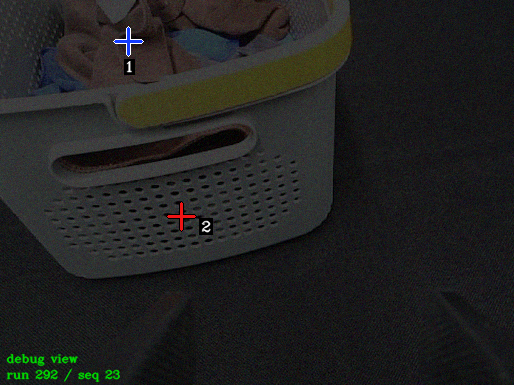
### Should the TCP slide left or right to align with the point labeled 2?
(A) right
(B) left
(B) left

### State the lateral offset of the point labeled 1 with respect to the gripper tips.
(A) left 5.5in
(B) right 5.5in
(A) left 5.5in

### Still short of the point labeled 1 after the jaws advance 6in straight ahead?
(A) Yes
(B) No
(A) Yes

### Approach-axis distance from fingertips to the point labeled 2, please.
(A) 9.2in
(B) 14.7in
(A) 9.2in

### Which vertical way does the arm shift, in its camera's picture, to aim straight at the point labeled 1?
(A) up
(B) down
(A) up

